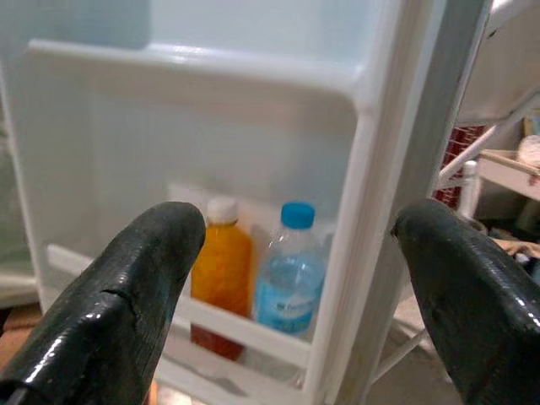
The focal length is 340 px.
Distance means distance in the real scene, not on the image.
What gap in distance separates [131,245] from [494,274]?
0.07m

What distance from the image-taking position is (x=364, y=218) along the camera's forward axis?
234mm

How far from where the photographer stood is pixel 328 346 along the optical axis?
264mm

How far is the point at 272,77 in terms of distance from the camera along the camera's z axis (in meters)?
0.23

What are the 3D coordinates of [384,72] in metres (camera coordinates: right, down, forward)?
(0.066, -0.071, 0.193)

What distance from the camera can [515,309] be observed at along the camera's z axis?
5.8cm

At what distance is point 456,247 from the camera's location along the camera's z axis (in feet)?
0.24

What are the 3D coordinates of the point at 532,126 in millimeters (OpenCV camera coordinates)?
(971, -257, 1251)

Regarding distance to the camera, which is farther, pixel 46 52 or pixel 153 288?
pixel 46 52

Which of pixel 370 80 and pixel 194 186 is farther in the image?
pixel 194 186

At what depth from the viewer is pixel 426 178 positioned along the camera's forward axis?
0.25m

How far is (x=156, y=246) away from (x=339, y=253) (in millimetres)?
186

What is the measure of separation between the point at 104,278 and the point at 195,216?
0.04 m

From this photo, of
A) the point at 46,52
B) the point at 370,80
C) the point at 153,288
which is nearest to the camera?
the point at 153,288

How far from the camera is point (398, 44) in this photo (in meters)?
0.19

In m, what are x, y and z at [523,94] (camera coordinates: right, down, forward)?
(0.406, -0.164, 0.543)

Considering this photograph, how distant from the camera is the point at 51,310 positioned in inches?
2.38

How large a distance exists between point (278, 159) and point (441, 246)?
24.0cm

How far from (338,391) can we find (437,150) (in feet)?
0.77

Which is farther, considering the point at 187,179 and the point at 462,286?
the point at 187,179

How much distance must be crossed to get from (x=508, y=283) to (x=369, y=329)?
0.27m

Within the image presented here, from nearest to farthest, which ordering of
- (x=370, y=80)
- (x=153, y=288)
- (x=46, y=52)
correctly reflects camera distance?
(x=153, y=288)
(x=370, y=80)
(x=46, y=52)

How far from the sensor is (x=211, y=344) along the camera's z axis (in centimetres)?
34.7
